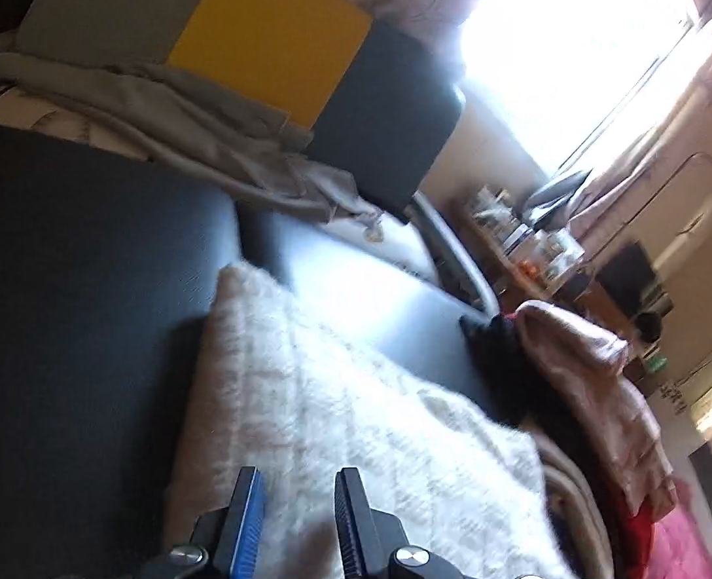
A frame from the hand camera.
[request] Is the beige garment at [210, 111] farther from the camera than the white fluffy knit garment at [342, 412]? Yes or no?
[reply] Yes
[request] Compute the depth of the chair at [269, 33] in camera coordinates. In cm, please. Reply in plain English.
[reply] About 76.7 centimeters from the camera.
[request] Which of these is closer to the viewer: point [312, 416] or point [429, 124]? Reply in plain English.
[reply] Point [312, 416] is nearer the lens.
